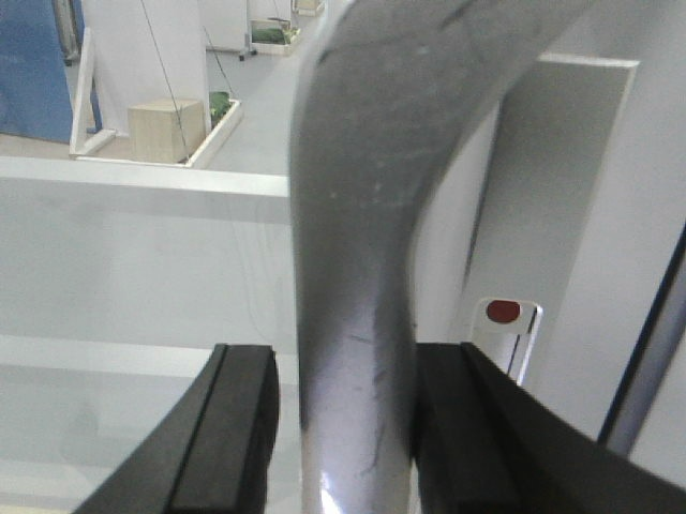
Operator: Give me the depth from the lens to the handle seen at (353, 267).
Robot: 75 mm
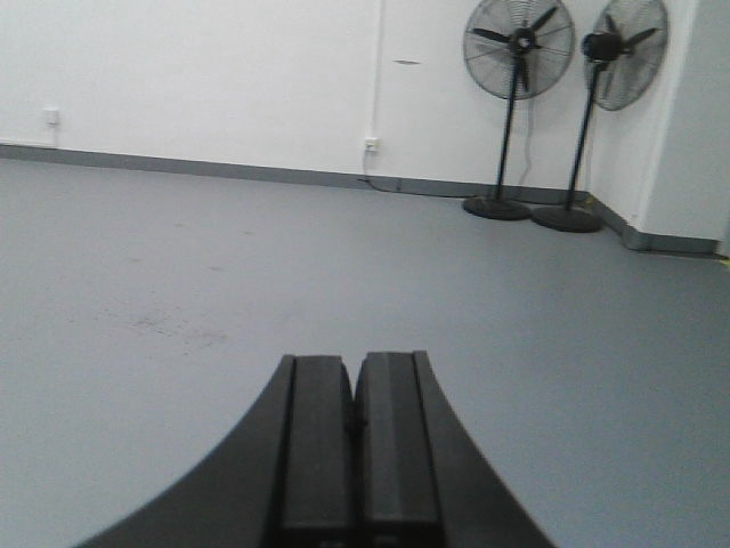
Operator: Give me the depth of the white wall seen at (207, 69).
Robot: 3352 mm
